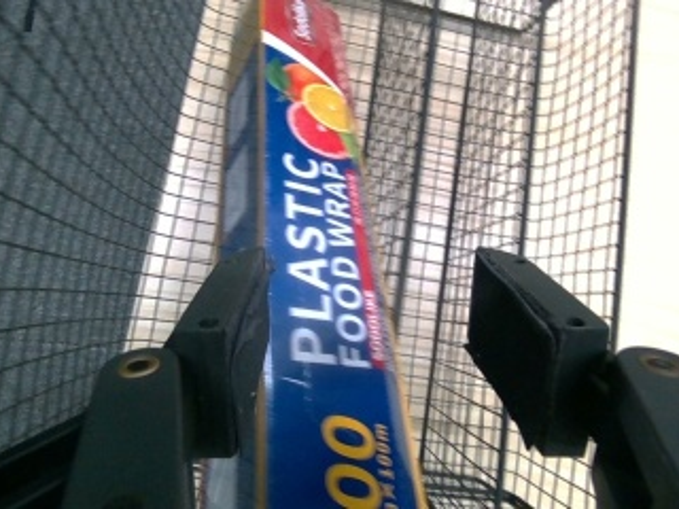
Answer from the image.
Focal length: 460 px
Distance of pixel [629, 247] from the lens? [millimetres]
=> 377 millimetres
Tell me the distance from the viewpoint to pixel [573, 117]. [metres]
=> 0.38 metres
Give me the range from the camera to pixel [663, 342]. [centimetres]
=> 37 centimetres
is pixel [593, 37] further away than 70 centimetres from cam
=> No
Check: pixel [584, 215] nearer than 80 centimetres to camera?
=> Yes
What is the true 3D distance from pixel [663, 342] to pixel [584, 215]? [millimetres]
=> 120 millimetres
